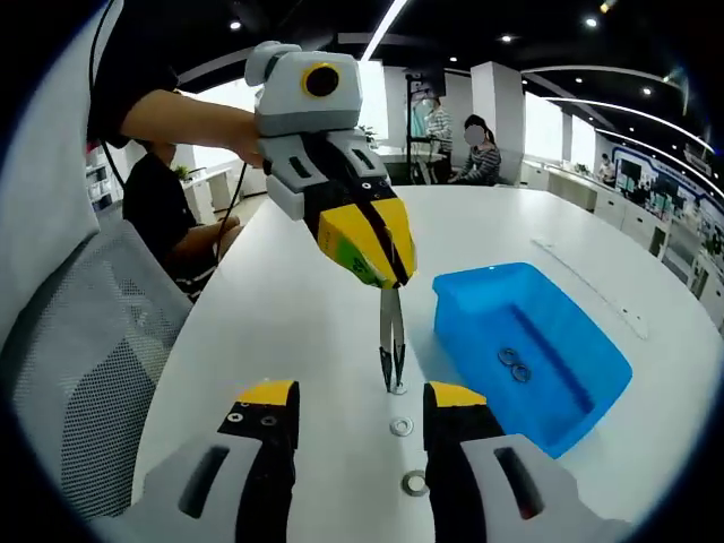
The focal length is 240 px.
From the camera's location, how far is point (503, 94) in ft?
8.547

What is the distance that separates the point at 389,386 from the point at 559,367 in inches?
6.30

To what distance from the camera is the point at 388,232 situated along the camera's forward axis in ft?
0.396

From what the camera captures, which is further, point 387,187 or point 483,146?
point 483,146

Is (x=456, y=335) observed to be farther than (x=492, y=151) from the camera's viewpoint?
No

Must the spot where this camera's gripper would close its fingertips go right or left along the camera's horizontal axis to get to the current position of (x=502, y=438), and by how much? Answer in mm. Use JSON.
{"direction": "right", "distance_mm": 40}

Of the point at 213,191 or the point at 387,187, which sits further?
the point at 213,191

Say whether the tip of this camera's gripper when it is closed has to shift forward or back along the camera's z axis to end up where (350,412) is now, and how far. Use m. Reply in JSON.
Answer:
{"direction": "forward", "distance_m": 0.026}

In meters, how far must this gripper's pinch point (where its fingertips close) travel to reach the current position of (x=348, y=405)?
0.048

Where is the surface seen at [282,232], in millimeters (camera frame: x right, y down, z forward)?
(-160, -86, 448)

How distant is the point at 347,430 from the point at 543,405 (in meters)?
0.154

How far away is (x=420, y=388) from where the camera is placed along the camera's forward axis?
0.542ft

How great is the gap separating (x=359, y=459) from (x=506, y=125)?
4585 mm

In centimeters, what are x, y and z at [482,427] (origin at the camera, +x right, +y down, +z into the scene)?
(4.1, 5.2, 6.3)

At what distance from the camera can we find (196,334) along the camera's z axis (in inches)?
8.52

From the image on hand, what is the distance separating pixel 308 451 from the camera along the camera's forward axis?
0.125 metres

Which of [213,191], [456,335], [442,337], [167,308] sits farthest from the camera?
[213,191]

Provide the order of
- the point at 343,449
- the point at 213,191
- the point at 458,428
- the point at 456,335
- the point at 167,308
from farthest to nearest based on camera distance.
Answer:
the point at 213,191 → the point at 167,308 → the point at 456,335 → the point at 343,449 → the point at 458,428

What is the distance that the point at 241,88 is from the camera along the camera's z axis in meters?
3.009

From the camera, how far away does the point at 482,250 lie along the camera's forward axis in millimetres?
345

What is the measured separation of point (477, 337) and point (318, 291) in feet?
0.620

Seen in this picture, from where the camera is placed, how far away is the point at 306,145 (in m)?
0.147

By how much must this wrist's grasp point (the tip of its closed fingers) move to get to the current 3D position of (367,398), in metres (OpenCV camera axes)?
(-0.001, 0.030, 0.036)

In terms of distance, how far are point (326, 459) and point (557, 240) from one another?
21.06 inches

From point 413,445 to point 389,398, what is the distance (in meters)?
0.042

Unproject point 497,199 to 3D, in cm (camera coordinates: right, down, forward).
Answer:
(40.5, -23.1, 61.5)

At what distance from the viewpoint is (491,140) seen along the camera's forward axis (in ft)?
5.447
